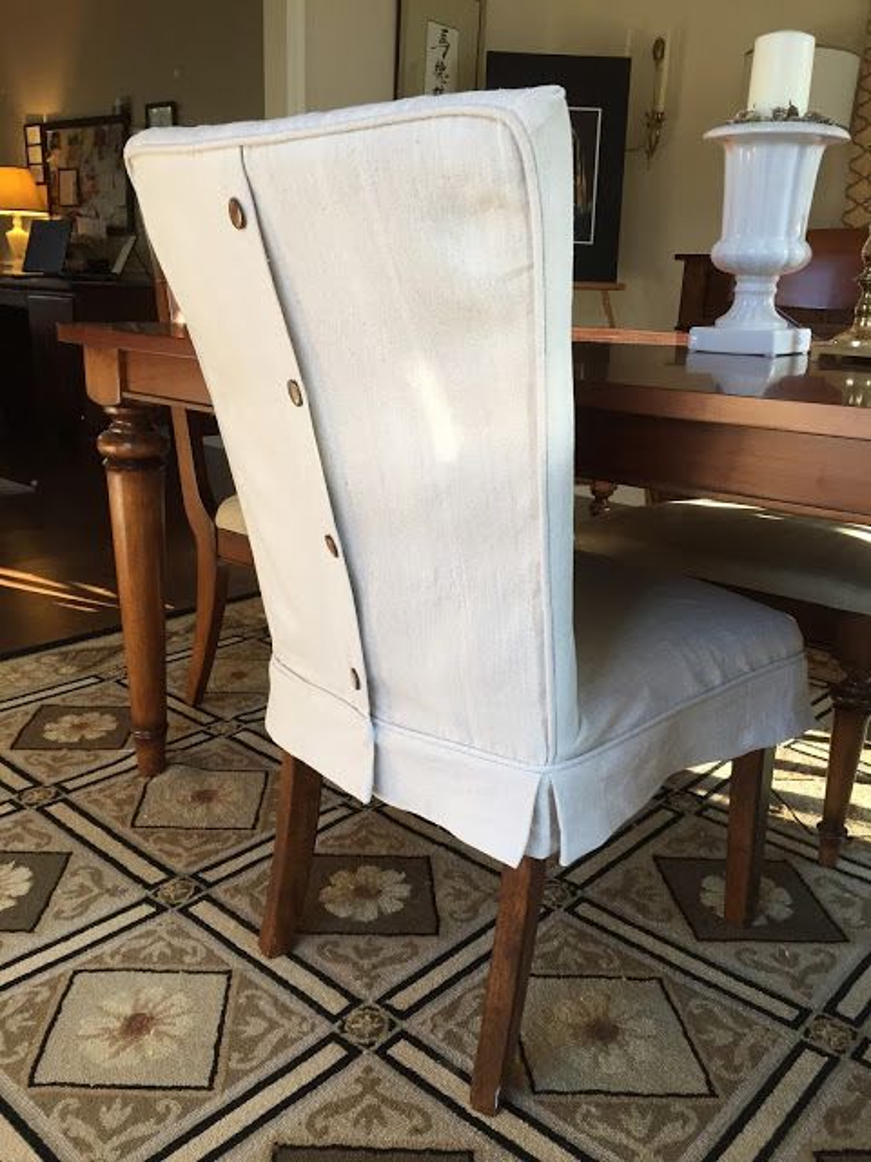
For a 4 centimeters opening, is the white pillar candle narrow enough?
no
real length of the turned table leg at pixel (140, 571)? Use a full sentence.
The physical length of the turned table leg at pixel (140, 571) comes to roughly 55 centimeters.
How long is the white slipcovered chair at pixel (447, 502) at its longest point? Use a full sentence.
The object referred to as the white slipcovered chair at pixel (447, 502) is roughly 101 centimeters long.
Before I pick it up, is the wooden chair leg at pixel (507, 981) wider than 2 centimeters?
yes
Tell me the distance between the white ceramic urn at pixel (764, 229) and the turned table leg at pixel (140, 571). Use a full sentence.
Going straight from the white ceramic urn at pixel (764, 229) to the turned table leg at pixel (140, 571) covers 103 centimeters.
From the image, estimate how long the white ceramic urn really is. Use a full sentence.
At its longest, the white ceramic urn measures roughly 30 centimeters.
